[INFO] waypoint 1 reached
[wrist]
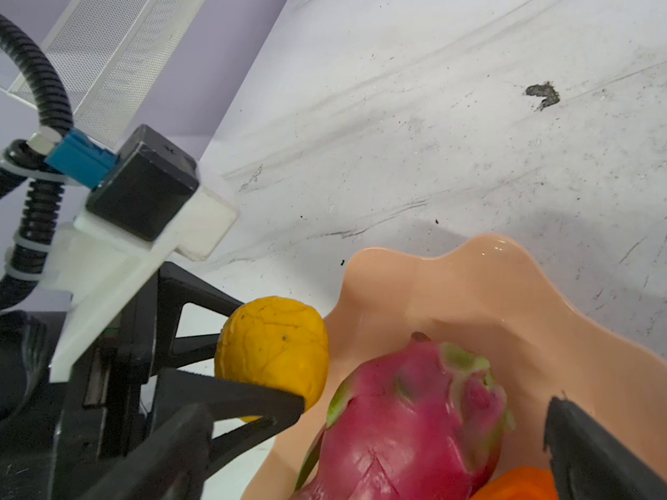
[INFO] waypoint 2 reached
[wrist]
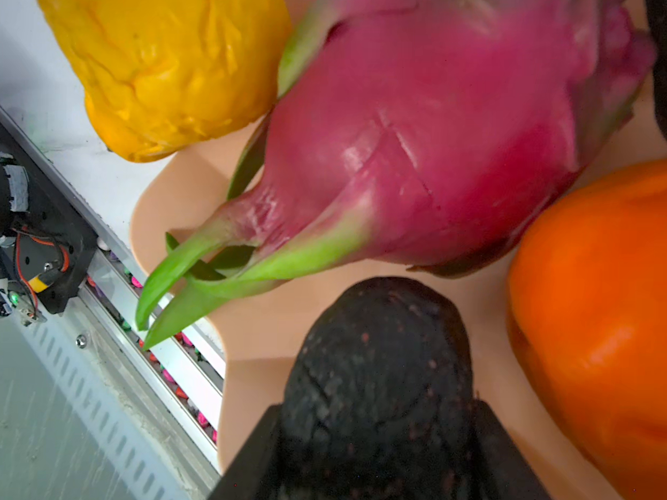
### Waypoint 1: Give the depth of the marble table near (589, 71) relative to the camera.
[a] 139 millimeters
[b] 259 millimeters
b

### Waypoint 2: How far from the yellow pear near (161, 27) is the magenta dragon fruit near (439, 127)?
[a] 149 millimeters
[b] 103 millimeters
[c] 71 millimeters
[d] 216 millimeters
c

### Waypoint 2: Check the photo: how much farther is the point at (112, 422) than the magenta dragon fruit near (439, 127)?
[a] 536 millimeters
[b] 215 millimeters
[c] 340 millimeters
b

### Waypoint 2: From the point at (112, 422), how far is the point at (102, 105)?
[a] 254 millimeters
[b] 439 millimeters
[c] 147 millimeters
a

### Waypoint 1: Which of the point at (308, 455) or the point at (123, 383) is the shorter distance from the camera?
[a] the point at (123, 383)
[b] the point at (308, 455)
a

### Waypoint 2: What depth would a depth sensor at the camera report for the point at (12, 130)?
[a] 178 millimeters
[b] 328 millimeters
b

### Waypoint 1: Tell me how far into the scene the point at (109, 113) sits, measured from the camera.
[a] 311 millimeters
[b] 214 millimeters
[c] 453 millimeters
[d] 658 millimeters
c

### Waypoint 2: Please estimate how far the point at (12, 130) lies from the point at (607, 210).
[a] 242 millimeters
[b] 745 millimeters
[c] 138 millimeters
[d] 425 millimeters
d

